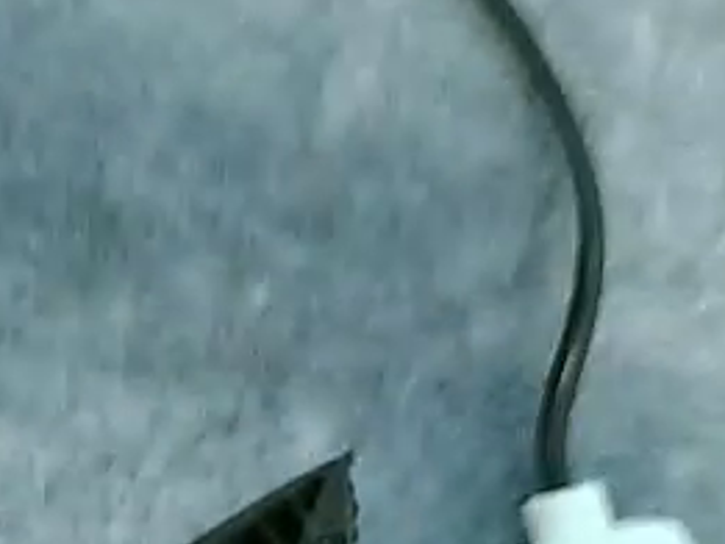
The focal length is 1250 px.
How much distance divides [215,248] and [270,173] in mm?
18

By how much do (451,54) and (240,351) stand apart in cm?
7.0

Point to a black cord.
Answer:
[587,195]

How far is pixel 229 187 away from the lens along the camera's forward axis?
9.71 inches

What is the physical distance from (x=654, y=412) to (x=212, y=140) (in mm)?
103

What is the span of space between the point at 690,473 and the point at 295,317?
7.7 cm

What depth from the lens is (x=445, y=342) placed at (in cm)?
22.2

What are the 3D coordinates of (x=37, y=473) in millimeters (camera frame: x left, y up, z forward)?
(60, -37, 235)

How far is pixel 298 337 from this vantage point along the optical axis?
0.757 ft

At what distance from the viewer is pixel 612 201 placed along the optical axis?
0.223m

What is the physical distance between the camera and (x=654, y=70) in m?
0.230

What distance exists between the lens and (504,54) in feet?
0.789

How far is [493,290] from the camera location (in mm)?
223

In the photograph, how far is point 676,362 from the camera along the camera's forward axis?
0.208 metres

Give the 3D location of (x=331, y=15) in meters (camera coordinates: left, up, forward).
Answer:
(0.006, 0.052, 0.255)
